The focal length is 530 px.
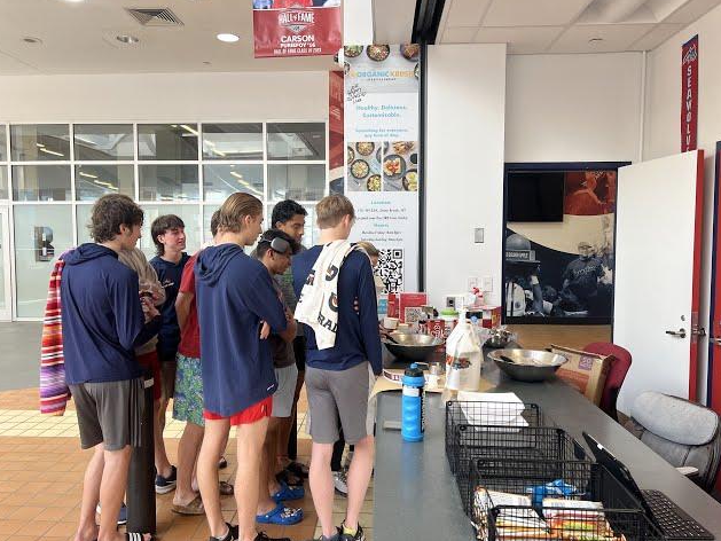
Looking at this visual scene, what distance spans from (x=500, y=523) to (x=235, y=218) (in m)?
1.66

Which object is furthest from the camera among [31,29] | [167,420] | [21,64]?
[21,64]

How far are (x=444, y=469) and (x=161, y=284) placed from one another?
1.86 metres

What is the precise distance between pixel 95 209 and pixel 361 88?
277 centimetres

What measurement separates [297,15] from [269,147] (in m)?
4.31

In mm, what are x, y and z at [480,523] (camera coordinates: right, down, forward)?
(266, 558, 1166)

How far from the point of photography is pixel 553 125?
459 cm

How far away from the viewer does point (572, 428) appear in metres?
1.91

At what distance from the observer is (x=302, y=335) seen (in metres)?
3.17

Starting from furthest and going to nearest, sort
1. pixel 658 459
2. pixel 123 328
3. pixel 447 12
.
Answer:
1. pixel 447 12
2. pixel 123 328
3. pixel 658 459

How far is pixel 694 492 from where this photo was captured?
1441 millimetres

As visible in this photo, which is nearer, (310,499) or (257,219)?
(257,219)

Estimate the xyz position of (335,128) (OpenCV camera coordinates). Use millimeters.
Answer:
(-356, -1996, 7424)

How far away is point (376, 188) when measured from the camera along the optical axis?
456 centimetres

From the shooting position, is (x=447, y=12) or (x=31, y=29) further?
(x=31, y=29)

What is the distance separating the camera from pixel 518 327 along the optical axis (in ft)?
29.3

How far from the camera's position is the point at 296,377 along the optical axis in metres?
2.98

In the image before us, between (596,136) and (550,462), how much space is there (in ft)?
13.2

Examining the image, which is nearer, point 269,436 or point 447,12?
point 269,436

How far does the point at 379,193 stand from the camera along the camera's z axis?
457 cm

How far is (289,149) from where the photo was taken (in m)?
7.79

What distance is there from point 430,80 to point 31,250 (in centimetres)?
699

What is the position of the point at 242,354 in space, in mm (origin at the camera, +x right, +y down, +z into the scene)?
(-495, 353, 2208)
